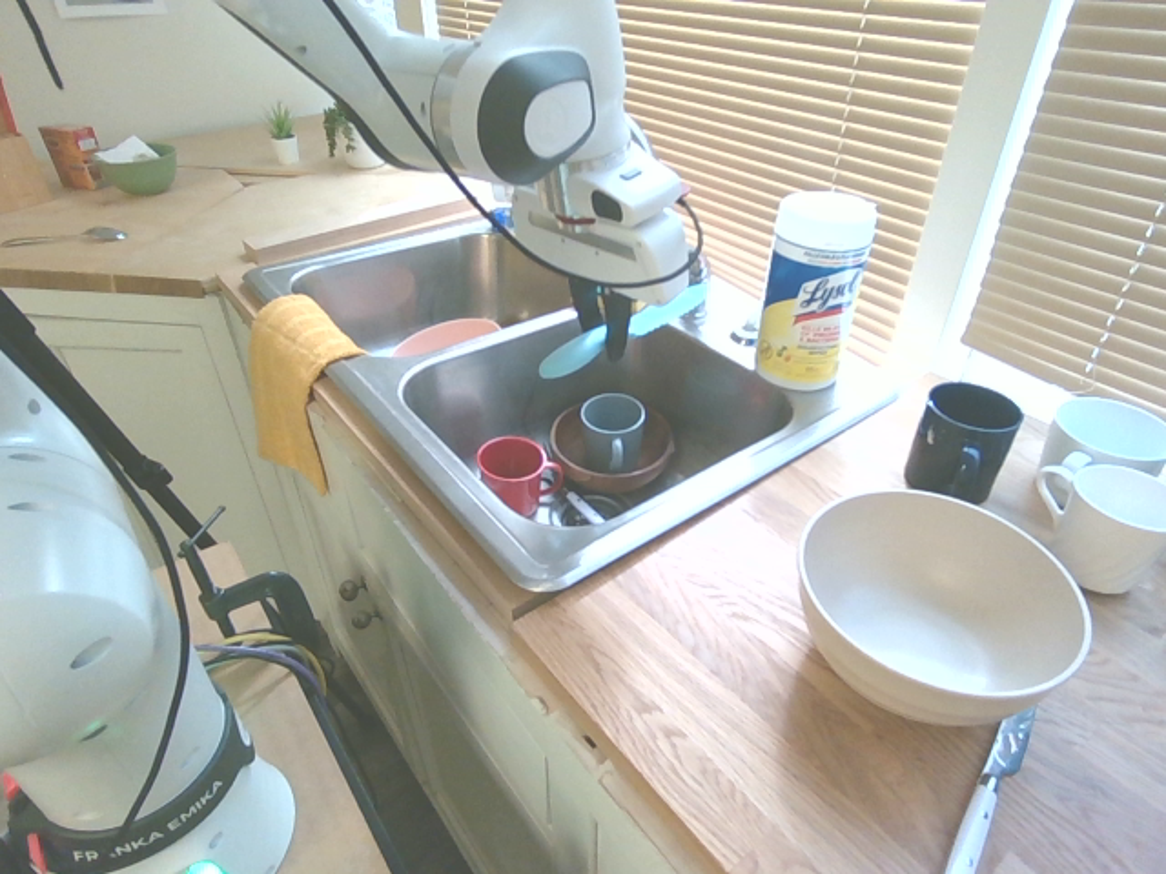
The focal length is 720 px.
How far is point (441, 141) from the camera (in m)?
0.499
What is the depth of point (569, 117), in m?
0.499
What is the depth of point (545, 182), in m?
0.592
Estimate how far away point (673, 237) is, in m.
0.581
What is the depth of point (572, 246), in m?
0.659
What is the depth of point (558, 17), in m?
0.487
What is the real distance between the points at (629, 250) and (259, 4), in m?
0.307
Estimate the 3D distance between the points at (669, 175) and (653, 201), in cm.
2.6
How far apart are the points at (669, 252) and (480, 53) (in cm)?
20.7
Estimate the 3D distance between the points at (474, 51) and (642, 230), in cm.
17.8
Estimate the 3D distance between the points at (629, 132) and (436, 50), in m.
0.166
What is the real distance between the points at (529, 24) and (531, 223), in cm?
22.4
